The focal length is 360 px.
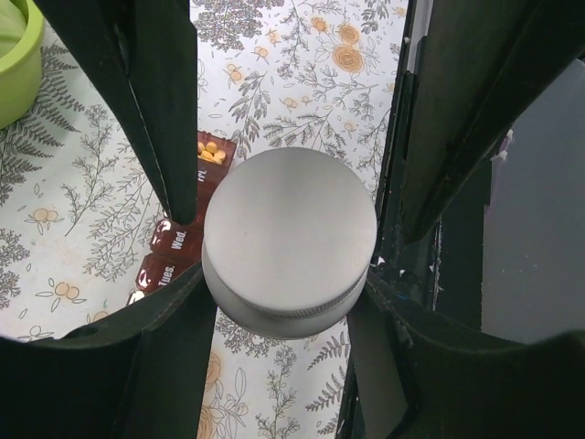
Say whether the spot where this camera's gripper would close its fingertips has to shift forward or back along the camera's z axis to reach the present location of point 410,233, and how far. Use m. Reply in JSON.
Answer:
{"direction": "back", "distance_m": 0.042}

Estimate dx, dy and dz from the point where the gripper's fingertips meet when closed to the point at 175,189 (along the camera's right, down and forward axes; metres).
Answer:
(-0.030, -0.027, -0.049)

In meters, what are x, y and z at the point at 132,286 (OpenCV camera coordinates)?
(-0.117, 0.049, 0.273)

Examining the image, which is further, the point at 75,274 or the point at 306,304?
the point at 75,274

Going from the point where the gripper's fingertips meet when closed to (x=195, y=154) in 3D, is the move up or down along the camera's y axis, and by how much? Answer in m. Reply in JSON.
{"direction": "up", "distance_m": 0.039}

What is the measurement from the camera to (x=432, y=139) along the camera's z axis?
0.094 metres

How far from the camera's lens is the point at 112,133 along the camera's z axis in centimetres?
30.9

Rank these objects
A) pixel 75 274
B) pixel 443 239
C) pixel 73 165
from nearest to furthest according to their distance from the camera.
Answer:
1. pixel 75 274
2. pixel 73 165
3. pixel 443 239

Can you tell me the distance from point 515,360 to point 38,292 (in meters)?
0.296

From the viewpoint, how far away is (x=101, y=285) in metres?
0.267

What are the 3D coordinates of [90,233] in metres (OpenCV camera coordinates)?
(-0.151, 0.008, 0.277)

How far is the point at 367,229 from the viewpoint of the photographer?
0.081 metres

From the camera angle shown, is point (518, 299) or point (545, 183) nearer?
point (518, 299)

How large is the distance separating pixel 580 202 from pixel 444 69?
501mm

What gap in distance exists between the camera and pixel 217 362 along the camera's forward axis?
272 millimetres

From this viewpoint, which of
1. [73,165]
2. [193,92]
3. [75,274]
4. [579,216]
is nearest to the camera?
[193,92]

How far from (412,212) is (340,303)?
0.035 meters

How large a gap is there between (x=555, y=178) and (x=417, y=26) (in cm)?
27.1

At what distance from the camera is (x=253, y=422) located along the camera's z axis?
0.870 feet

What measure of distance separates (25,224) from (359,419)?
30.2 cm

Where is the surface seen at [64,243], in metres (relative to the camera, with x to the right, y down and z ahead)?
(-0.168, 0.016, 0.270)

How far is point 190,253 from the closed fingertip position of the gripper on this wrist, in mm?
141

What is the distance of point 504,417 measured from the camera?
0.046 meters

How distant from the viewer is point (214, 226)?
0.082 meters

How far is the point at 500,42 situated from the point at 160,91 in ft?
0.233

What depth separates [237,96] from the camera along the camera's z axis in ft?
1.177

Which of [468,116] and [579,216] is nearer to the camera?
[468,116]
